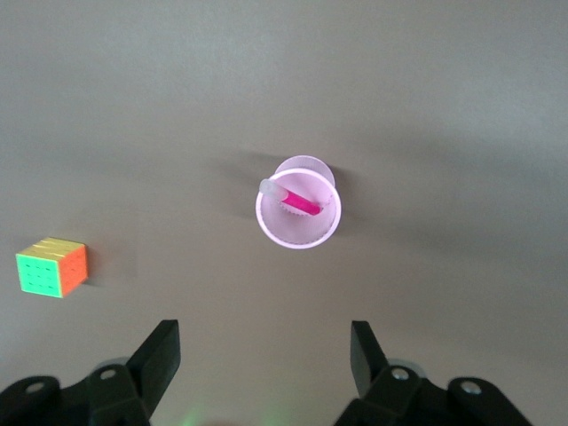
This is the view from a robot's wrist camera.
Say how far the tool tip is from the multicoloured cube. (in centimeters) Round it. Tell me briefly. -> That's about 43cm.
The gripper tips — how far from the pink marker, in centimeters? Round it. Tell me briefly. -> I'd put it at 20cm.
how about the pink cup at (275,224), up or down from the tool axis in the gripper cam? Tell me briefly. -> I'd say up.
